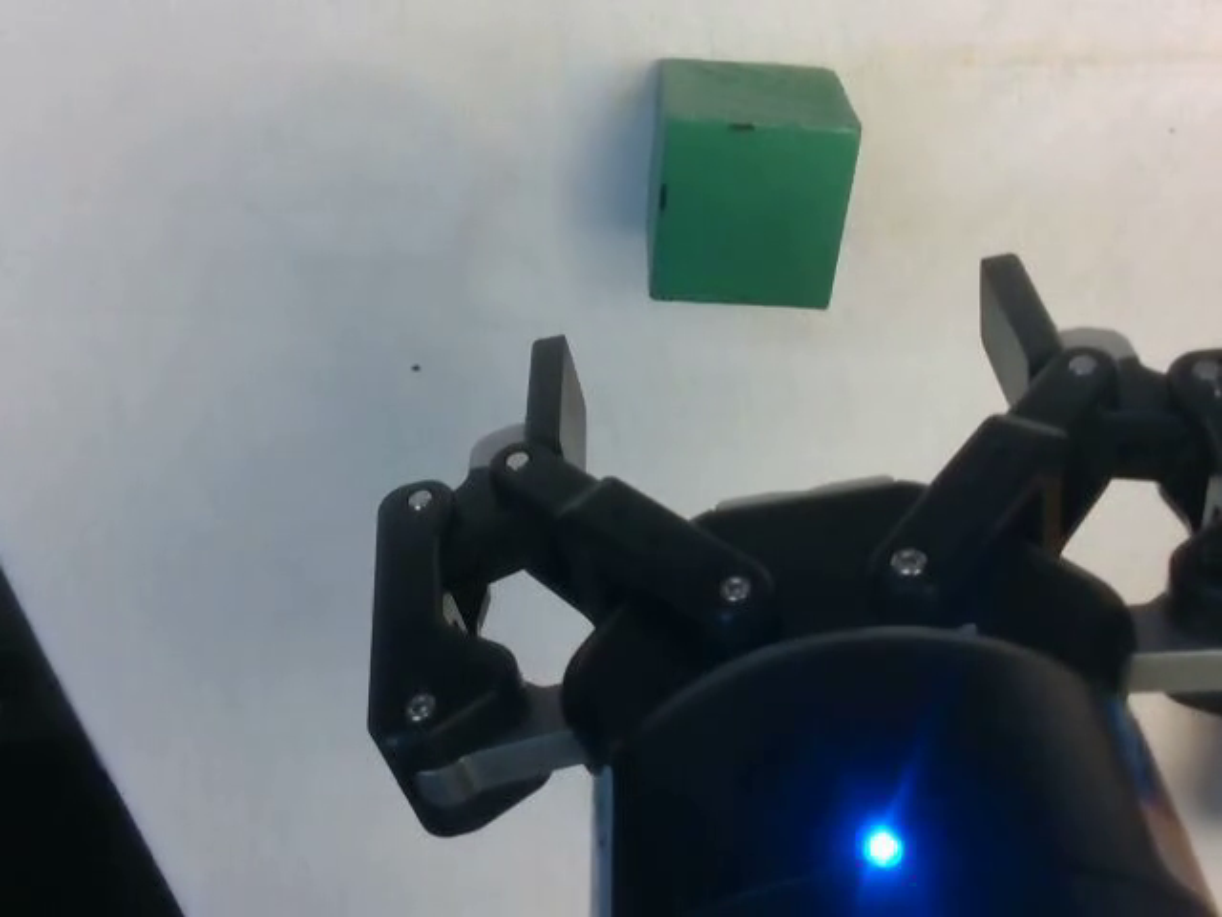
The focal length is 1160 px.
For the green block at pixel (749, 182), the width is 2.0 inches.
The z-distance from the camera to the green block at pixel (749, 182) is 11.4 inches.
